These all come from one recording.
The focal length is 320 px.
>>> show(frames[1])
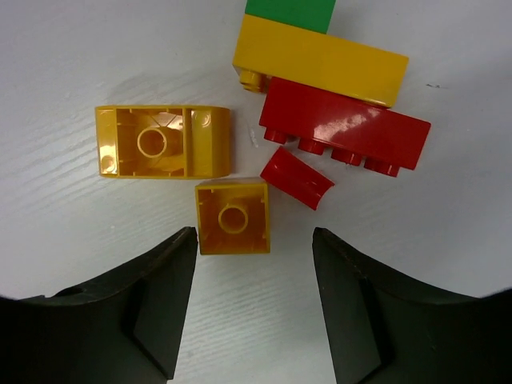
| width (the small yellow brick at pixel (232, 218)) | 31mm |
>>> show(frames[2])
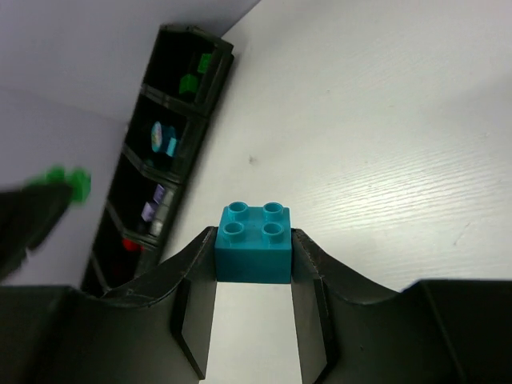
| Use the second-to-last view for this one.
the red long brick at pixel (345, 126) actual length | 62mm |
